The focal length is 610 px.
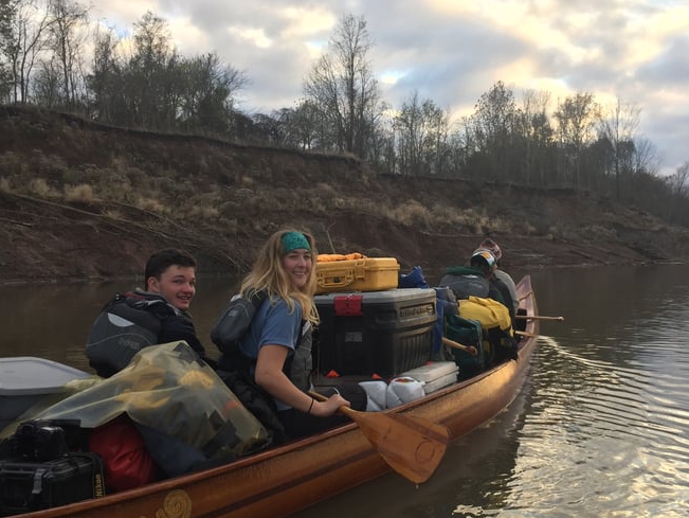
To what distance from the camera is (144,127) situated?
115ft

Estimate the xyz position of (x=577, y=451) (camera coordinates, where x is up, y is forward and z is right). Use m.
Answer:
(-1.73, 5.29, 2.09)

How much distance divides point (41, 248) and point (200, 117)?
21916mm

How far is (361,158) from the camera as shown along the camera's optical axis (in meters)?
44.7

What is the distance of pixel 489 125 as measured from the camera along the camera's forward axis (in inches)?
2362

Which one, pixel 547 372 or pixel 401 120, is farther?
pixel 401 120

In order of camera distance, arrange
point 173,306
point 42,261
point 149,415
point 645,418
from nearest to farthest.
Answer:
point 149,415, point 173,306, point 645,418, point 42,261

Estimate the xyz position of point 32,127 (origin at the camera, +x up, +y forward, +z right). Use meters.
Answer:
(5.97, 28.78, -14.20)

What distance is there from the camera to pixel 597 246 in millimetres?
41450

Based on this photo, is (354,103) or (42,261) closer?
(42,261)

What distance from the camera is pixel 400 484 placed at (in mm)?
4577

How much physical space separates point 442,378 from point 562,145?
62.0m

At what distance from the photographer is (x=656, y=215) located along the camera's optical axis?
204ft

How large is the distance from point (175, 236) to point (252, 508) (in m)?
22.4

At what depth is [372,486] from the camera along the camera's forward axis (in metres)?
4.48

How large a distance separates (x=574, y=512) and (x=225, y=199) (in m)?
26.9

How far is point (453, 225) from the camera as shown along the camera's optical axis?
3705 cm

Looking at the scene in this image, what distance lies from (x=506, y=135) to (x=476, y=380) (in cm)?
5761

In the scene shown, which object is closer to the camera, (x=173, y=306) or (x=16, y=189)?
(x=173, y=306)

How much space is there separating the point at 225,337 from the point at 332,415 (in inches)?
37.9

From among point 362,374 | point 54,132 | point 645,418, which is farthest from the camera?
point 54,132

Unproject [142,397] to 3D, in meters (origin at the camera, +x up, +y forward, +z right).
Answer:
(-0.68, 3.03, -0.99)

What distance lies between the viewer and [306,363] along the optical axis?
3884mm
